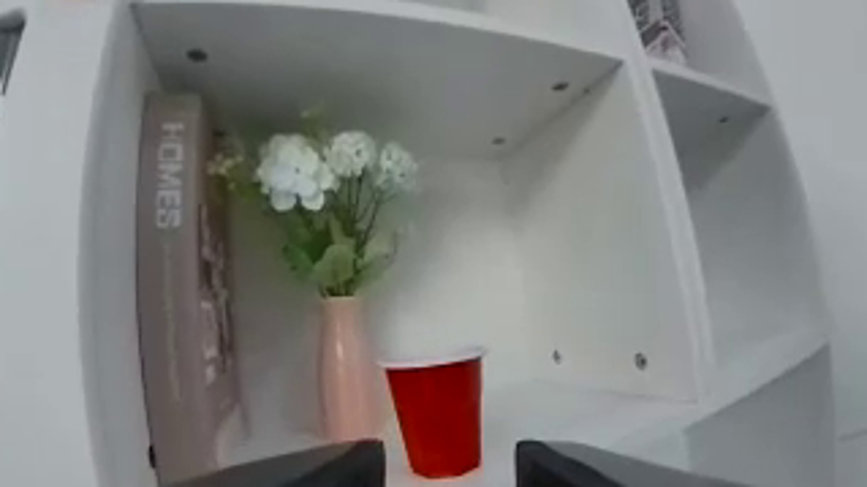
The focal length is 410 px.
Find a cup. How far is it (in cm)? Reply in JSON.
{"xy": [436, 412], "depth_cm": 24.0}
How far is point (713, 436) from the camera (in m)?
0.55
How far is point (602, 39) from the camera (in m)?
0.36
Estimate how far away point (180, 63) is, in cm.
25.8
